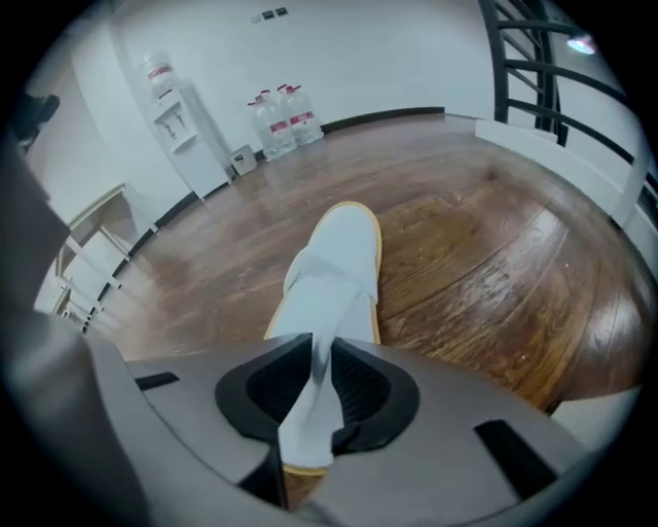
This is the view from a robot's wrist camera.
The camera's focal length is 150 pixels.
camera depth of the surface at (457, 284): 15 cm
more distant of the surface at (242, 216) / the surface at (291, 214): the surface at (242, 216)
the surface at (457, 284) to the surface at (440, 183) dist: 26 cm
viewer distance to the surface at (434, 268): 17 cm
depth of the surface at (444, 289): 15 cm
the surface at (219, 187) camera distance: 107 cm
